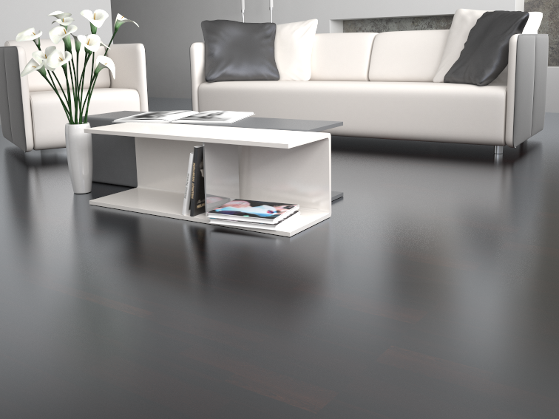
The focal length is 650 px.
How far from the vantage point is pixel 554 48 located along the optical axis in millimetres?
5716

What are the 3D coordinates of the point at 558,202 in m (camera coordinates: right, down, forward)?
(1.09, -0.03, 2.56)

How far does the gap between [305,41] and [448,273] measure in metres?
3.18

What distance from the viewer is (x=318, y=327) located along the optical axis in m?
1.50

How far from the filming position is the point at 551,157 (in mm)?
3508

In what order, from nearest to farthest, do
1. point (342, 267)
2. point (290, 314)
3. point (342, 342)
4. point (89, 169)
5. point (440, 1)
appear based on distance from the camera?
1. point (342, 342)
2. point (290, 314)
3. point (342, 267)
4. point (89, 169)
5. point (440, 1)

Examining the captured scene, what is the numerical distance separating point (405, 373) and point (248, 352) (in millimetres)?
326

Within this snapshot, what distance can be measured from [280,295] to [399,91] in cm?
238

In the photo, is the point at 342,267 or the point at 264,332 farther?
the point at 342,267

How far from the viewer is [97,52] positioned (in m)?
4.41

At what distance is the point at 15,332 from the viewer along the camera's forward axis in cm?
151

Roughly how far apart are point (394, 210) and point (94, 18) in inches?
57.2

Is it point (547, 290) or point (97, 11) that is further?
point (97, 11)

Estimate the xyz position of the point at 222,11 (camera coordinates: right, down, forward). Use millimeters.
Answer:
(-659, -2278, 7333)

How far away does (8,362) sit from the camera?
4.49 feet

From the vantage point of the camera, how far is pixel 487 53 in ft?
11.8

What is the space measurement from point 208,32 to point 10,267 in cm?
300

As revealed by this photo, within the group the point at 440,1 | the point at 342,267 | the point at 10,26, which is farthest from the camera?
the point at 440,1

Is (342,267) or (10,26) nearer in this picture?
(342,267)

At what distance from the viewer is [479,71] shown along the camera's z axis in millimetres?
3615

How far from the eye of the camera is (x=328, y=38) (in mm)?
4652

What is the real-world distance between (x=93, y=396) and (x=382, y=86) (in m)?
2.99

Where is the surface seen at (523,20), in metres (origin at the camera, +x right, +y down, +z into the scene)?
(1.32, -1.02, 3.47)
